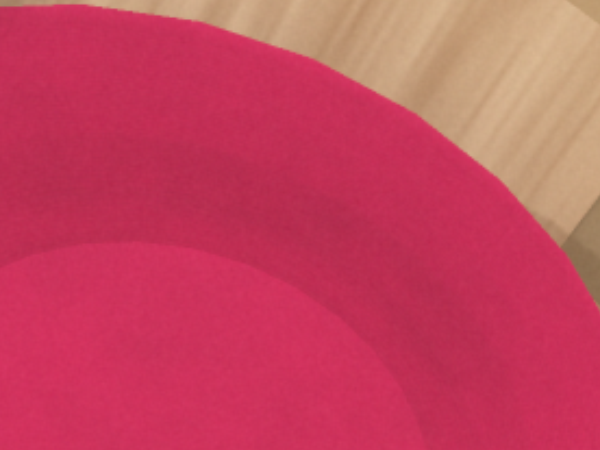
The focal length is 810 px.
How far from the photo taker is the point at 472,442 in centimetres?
21.0

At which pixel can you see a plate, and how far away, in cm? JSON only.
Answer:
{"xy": [129, 314], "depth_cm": 21.5}

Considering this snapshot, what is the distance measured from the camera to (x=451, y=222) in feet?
0.592

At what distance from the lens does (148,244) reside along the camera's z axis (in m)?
0.208

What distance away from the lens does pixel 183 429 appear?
0.733 feet

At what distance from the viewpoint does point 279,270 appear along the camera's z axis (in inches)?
8.08
